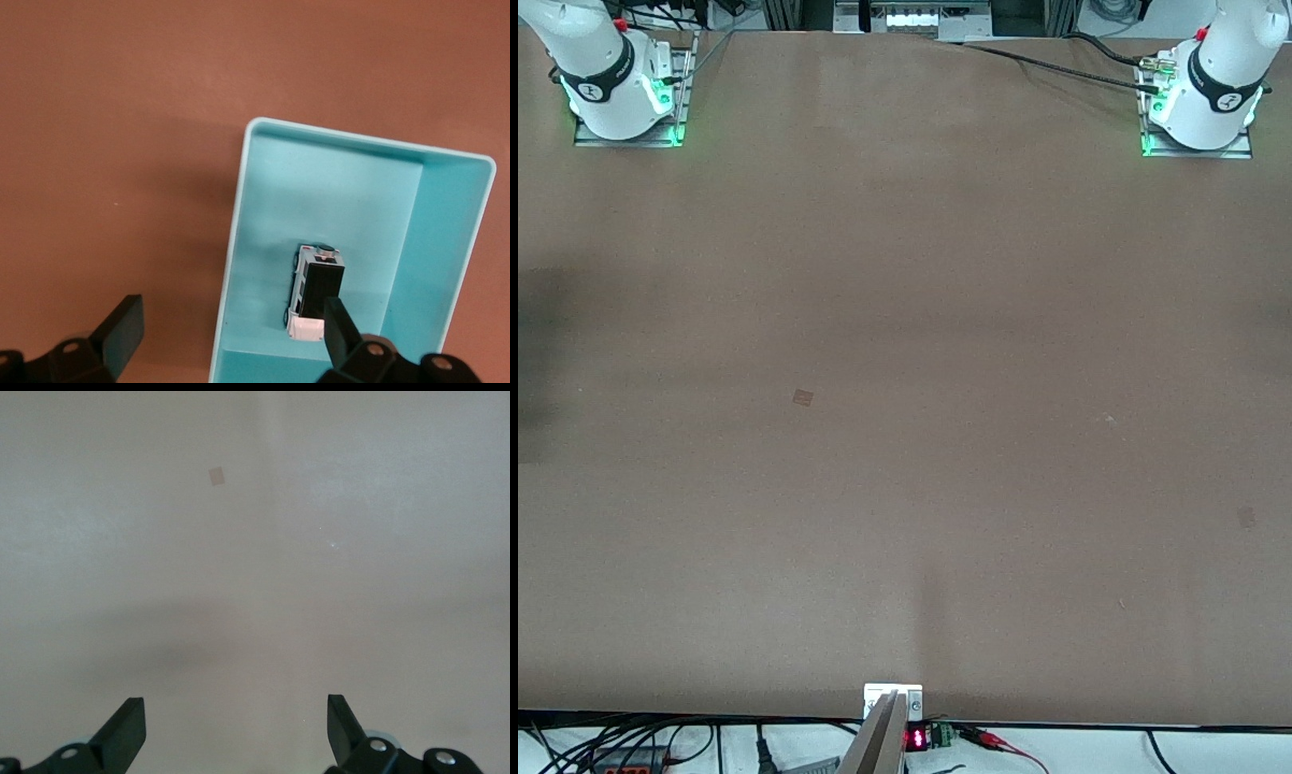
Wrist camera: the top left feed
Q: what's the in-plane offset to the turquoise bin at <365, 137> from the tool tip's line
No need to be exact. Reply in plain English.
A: Adjust 11 cm to the right and 10 cm up.
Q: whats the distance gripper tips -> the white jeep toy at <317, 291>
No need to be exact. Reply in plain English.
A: Around 21 cm, I'd say.
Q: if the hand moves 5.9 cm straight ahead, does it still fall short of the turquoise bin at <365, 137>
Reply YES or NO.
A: YES
